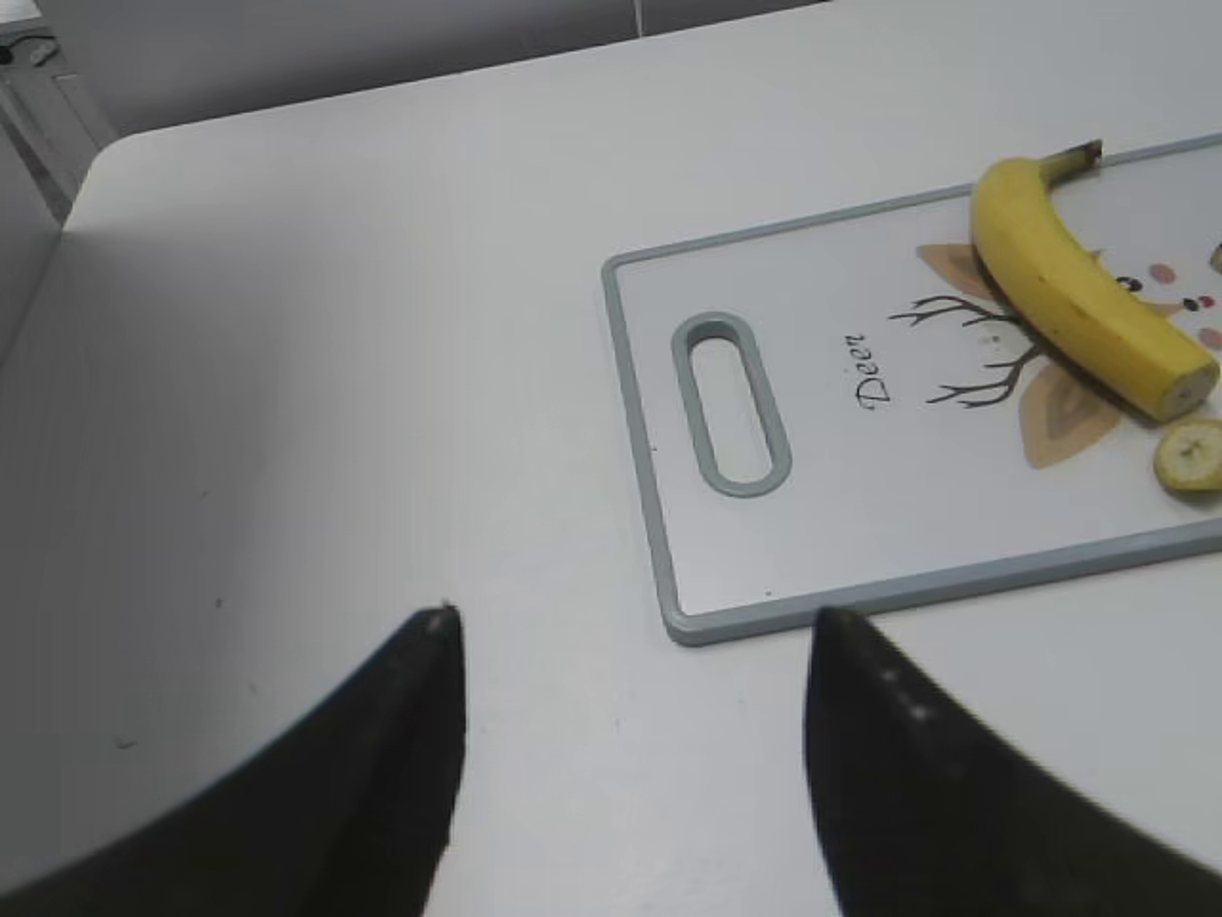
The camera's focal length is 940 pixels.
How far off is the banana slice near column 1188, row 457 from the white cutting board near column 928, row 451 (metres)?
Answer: 0.093 m
